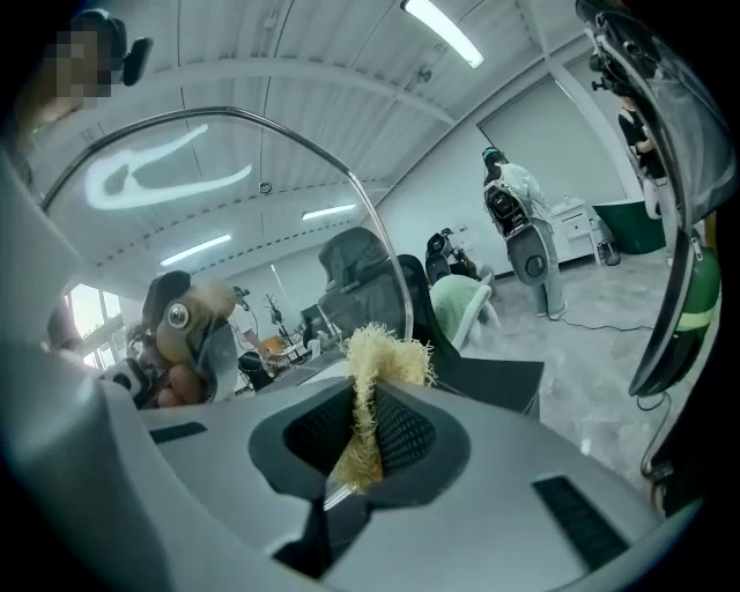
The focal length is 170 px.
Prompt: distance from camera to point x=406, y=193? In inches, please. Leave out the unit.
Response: 134.2

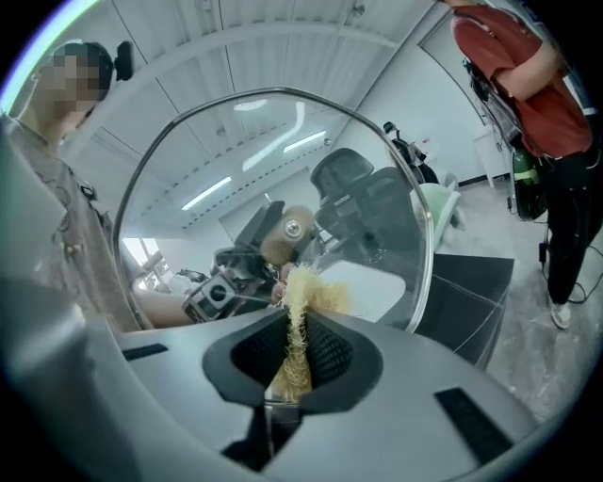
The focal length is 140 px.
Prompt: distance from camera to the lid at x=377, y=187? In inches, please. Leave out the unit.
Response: 20.3

